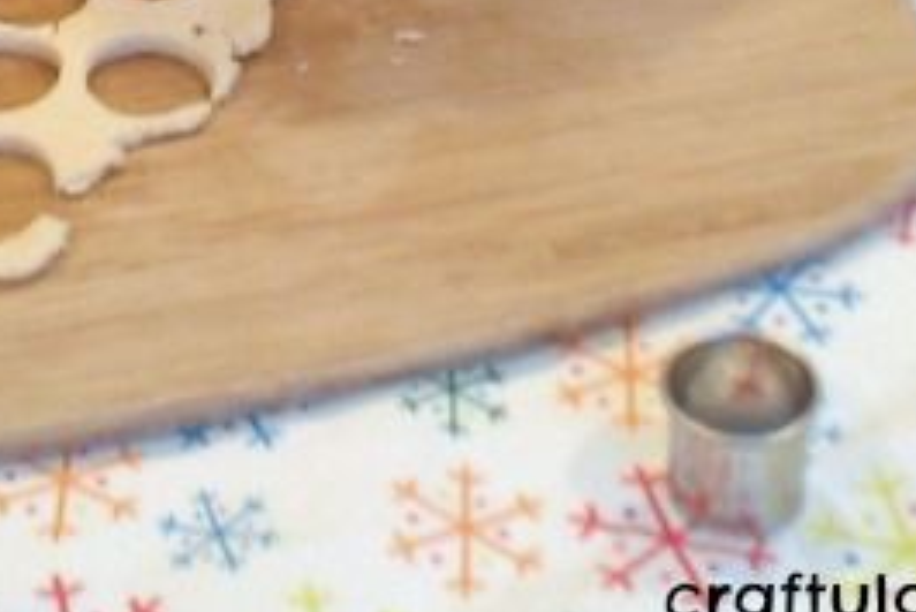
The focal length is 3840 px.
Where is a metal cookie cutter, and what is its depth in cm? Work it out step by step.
Position in the image: (737, 430)
Opposite edges: (737, 337), (744, 527)
Apparent size = √((744 - 737)² + (527 - 337)²) = 190 px
Physical size ≈ 4.2 cm
Distance = focal length · physical size / apparent size = 3840 · 4.2 / 190 = 84.9 cm
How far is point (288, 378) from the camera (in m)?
0.877
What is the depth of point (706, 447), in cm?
84.3
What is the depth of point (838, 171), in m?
0.917
